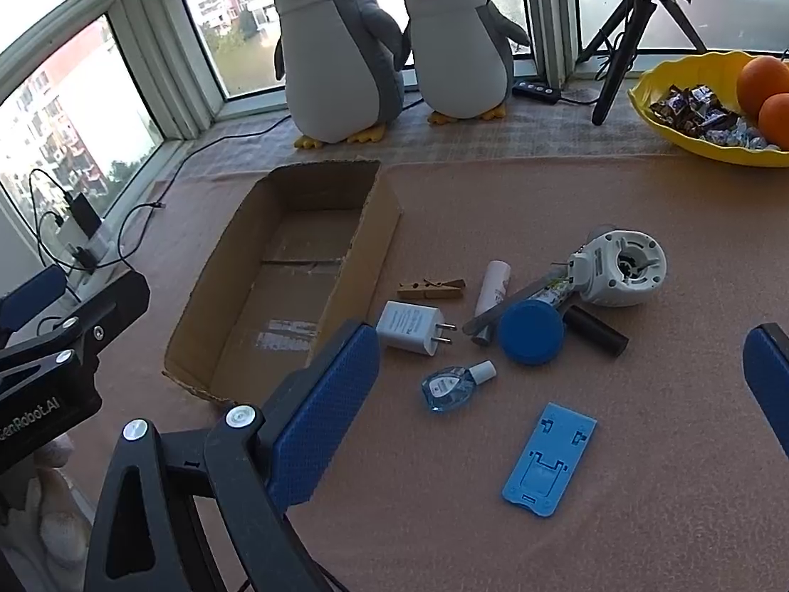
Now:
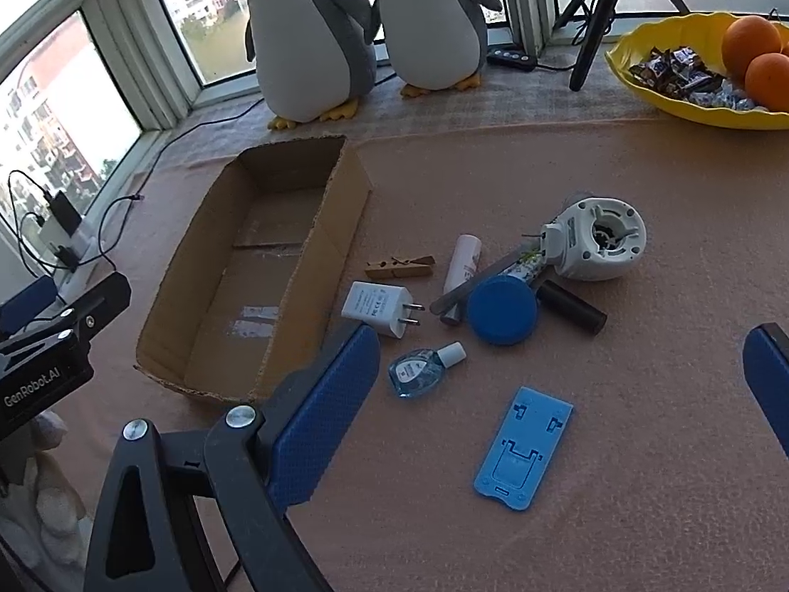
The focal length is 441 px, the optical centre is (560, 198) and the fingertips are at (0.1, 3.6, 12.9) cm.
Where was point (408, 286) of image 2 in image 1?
[440, 307]
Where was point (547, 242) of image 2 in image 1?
[575, 270]
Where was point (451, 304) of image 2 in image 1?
[482, 325]
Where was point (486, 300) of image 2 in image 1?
[516, 322]
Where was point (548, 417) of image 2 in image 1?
[573, 431]
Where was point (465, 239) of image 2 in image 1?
[495, 265]
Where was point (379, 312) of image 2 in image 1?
[413, 331]
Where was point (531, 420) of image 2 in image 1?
[557, 433]
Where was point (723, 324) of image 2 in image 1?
[734, 349]
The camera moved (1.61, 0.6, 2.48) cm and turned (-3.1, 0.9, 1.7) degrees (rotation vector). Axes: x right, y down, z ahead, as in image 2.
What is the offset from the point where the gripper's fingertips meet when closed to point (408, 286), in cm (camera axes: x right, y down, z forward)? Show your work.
In image 1: (440, 307)
Lens distortion: too large to triangulate
Depth by eye ~ 33.5 cm
Right of the camera ~ -12.2 cm
Down from the camera ~ 7.1 cm
Offset = (right, down, depth) - fingertips = (-12.2, 7.1, 33.5) - (0.1, 3.6, 12.9) = (-12.3, 3.5, 20.6) cm
Would closing now pinch that exact spot? no
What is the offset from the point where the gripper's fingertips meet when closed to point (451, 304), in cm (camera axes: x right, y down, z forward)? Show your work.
In image 1: (482, 325)
Lens distortion: too large to triangulate
Depth by eye ~ 30.0 cm
Right of the camera ~ -7.7 cm
Down from the camera ~ 7.6 cm
Offset = (right, down, depth) - fingertips = (-7.7, 7.6, 30.0) - (0.1, 3.6, 12.9) = (-7.8, 4.0, 17.1) cm
Would closing now pinch that exact spot? no
